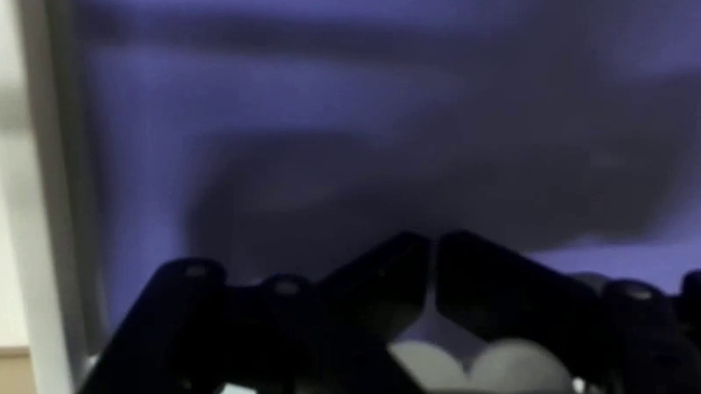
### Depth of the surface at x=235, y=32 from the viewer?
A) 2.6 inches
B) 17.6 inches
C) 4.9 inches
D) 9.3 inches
C

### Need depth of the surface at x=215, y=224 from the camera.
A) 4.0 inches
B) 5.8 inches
B

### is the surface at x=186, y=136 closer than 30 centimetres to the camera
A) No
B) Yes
B

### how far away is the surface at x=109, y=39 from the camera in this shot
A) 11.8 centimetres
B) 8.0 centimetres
A

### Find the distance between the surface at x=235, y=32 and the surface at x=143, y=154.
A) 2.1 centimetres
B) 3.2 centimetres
B

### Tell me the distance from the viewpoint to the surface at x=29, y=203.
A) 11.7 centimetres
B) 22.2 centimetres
A

